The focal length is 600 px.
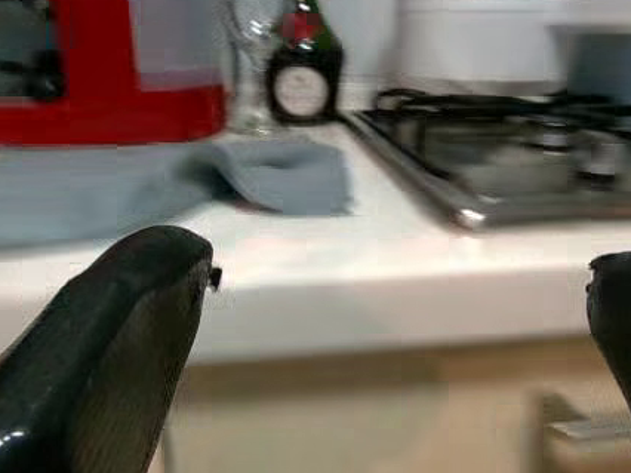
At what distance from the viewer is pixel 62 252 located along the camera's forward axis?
0.923ft

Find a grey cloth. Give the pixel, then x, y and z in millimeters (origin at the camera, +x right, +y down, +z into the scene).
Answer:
(132,192), at (-110, -27, 366)

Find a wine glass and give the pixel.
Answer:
[252,22]

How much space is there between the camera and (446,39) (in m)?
0.554

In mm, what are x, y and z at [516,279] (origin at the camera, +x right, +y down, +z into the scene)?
(88, 19, 257)

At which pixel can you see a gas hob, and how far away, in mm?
(578, 171), 339 mm

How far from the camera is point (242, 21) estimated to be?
643 millimetres

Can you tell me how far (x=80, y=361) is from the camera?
6.3cm

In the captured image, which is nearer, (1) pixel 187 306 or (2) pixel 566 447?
(1) pixel 187 306

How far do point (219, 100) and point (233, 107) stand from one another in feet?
0.235

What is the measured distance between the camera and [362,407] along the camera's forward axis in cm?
28.8

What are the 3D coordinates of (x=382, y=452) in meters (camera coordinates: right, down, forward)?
(0.034, 0.107, 0.300)

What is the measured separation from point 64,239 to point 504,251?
0.209 meters

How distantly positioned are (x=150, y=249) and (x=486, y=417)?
254 mm

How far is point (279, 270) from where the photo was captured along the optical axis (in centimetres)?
25.6

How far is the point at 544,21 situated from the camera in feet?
1.744

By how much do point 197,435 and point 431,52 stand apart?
42.8 cm

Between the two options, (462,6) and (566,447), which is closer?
(566,447)

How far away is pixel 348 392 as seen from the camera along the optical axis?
284 millimetres

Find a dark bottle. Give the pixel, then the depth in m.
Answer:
[301,39], 0.654 m

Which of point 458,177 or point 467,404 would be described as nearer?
point 467,404
